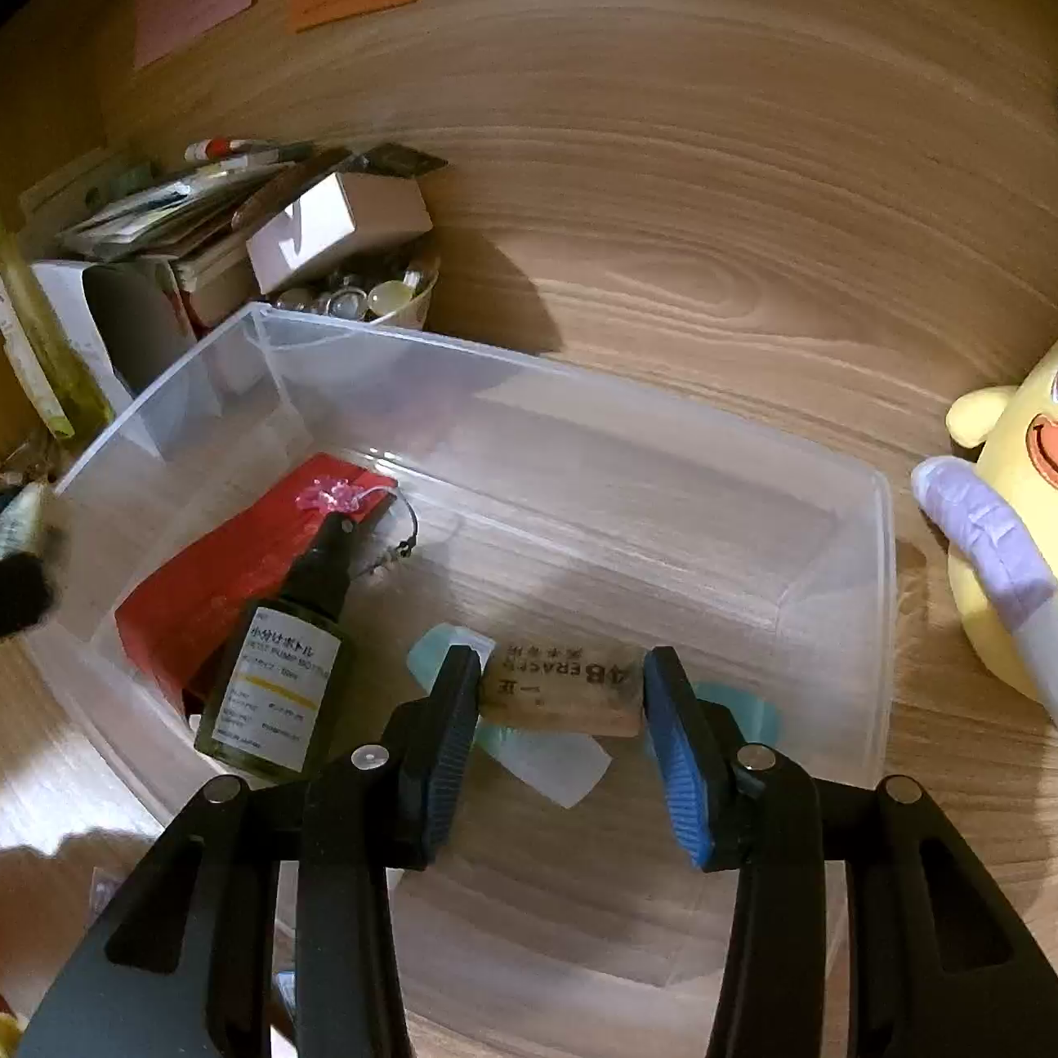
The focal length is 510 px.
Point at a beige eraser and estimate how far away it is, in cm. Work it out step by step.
Position in the image: (564, 687)
Endpoints: (559, 731), (565, 642)
Span in the image = sqrt((565 - 559)^2 + (731 - 642)^2) = 89 px
Physical span ≈ 2.2 cm
Depth = focal length * physical span / span in the image = 510 * 2.2 / 89 = 12.6 cm
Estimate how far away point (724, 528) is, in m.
0.17
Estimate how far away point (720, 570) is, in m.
0.18
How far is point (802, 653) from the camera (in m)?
0.14
